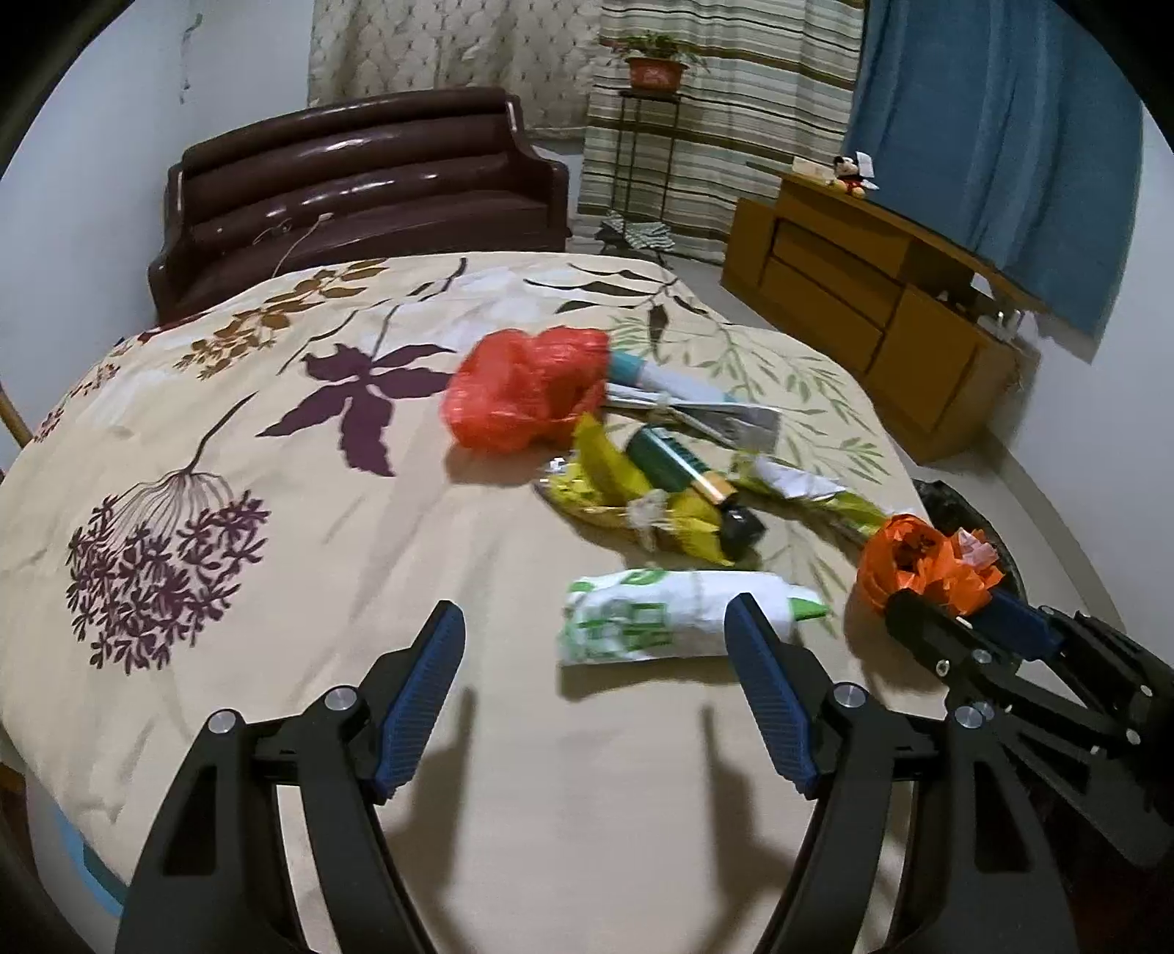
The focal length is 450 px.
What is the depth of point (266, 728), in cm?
6.4
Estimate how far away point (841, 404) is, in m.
0.259
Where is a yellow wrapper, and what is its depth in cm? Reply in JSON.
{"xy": [593, 485], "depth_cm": 18.4}
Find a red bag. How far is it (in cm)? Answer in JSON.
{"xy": [519, 389], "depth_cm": 18.6}
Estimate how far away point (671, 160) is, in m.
1.809
